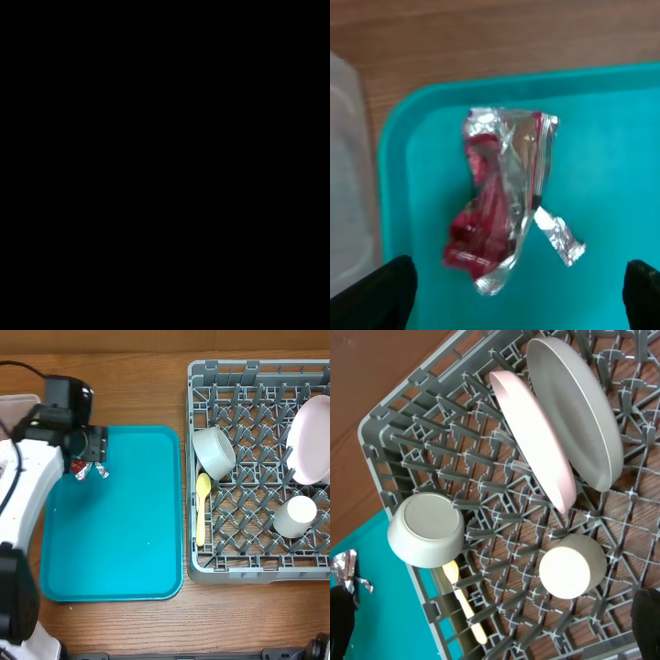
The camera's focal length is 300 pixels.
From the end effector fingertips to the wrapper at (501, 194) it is 91 mm.
